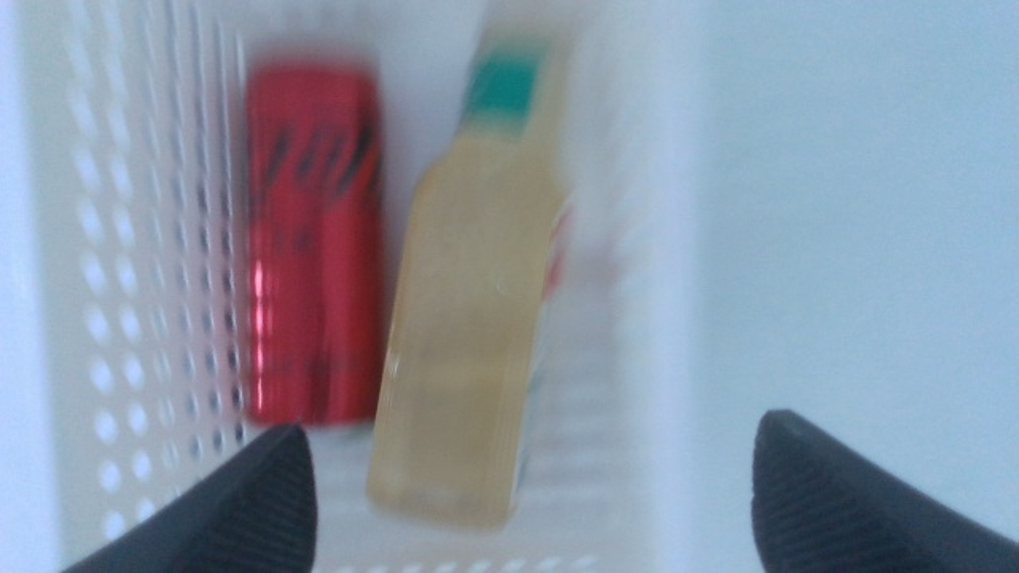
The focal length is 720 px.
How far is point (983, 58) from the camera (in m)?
0.31
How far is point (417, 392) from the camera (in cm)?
23.2
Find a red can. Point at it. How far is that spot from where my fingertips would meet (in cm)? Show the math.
Where the fingertips would meet: at (540, 463), depth ~ 11.9 cm
Red can: at (312, 239), depth ~ 25.2 cm
Forward = object depth - fingertip depth = 25.2 - 11.9 = 13.3 cm
Right of the fingertips ~ -7.5 cm
Down from the fingertips ~ -4.7 cm
Distance = sqrt(forward**2 + right**2 + down**2) = sqrt(13.3**2 + (-7.5)**2 + (-4.7)**2) = 16.0 cm
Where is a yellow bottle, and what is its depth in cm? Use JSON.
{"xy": [470, 344], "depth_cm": 23.1}
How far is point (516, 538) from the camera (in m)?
0.30
